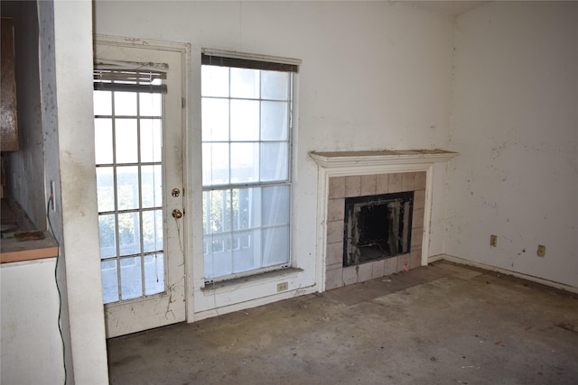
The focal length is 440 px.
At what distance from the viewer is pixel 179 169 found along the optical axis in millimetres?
3082

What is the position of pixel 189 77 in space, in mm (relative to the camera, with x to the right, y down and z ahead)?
(-687, -796, 3016)

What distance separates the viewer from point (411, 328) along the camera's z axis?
324 cm

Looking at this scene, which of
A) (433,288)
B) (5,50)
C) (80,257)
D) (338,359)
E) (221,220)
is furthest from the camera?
(433,288)

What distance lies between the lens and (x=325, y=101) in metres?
3.72

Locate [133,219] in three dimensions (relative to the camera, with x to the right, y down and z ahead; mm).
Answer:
(-1063, 185, 2988)

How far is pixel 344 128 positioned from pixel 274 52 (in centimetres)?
95

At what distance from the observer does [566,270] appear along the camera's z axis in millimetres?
4008

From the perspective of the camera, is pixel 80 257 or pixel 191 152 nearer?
pixel 80 257

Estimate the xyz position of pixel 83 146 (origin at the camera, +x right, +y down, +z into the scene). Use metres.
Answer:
(-0.78, -0.18, 1.67)

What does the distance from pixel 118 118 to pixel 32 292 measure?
1.44 metres

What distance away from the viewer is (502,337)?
3129 mm

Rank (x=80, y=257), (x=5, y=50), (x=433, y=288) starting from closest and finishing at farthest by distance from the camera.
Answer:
(x=80, y=257) < (x=5, y=50) < (x=433, y=288)

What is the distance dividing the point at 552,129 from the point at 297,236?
100.0 inches

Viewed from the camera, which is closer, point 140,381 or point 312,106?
point 140,381

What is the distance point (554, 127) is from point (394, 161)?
4.80ft

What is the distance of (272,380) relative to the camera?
8.43 ft

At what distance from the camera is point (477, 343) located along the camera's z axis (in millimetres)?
3043

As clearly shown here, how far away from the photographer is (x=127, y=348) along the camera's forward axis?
289 cm

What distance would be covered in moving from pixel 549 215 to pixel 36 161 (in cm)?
417

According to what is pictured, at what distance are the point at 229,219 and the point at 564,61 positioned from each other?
3.24 m

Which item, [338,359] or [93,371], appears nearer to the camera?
[93,371]

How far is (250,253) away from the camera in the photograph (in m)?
3.55
